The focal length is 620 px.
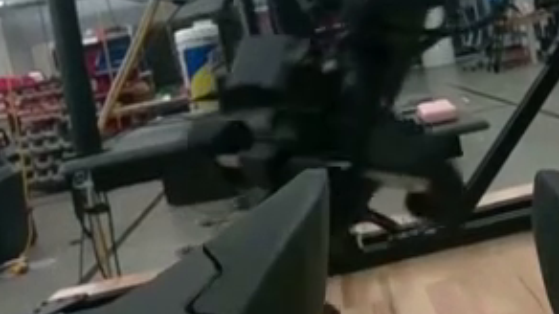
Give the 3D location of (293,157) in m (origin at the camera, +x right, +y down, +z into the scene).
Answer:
(0.009, 0.000, 0.357)

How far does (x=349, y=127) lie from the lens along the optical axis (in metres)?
0.344

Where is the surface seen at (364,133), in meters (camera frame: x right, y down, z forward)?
(0.047, -0.013, 0.339)

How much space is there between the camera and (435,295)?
57.6cm

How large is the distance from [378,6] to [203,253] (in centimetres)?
27.0

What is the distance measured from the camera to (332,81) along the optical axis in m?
0.348

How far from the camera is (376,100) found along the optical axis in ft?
1.111

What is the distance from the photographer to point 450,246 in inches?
27.21

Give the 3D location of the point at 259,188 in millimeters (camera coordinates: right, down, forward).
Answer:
(-10, 17, 367)

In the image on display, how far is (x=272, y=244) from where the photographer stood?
7.8 cm

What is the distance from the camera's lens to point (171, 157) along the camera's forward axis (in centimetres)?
114.1

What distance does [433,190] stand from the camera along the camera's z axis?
0.339 meters

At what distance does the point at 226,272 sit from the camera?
0.234 feet
